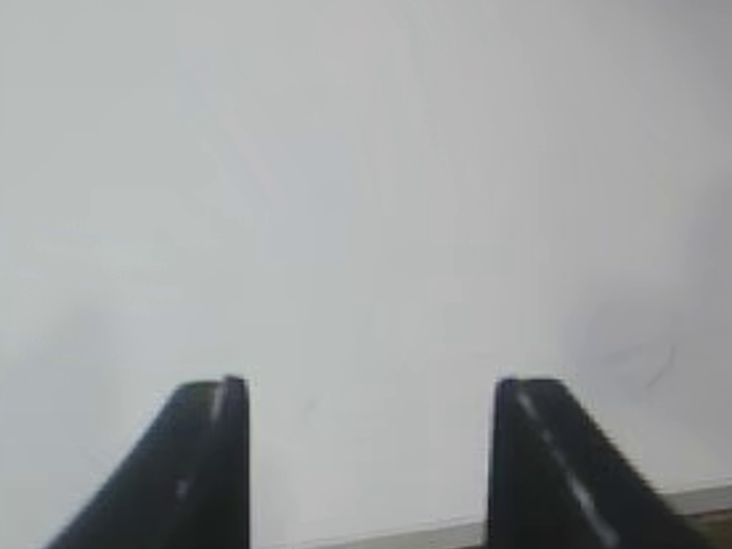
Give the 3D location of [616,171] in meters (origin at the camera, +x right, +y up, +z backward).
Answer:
(0.071, 0.029, -0.370)

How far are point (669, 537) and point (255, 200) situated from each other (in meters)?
0.292

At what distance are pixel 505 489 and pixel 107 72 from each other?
323mm

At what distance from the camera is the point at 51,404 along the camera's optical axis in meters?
0.348

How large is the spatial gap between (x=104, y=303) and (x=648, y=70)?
173 millimetres

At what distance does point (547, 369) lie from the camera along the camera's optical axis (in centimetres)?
34.0

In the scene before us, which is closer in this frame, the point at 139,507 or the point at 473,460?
the point at 139,507

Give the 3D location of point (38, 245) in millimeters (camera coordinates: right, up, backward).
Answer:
(-94, 8, -375)

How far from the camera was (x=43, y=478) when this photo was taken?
337 mm

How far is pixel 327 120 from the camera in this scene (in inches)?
15.31

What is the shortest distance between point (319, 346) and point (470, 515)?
6.0 cm

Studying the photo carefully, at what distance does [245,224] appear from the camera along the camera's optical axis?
0.372m

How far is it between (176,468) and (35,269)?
0.929 ft

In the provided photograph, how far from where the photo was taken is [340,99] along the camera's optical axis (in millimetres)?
393

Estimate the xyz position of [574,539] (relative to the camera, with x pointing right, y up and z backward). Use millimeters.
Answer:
(14, -18, -91)

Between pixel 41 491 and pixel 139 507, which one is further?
pixel 41 491

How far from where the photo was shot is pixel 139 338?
0.356m

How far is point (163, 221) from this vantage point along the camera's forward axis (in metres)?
0.375

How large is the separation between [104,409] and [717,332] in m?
0.160

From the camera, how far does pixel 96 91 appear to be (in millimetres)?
404
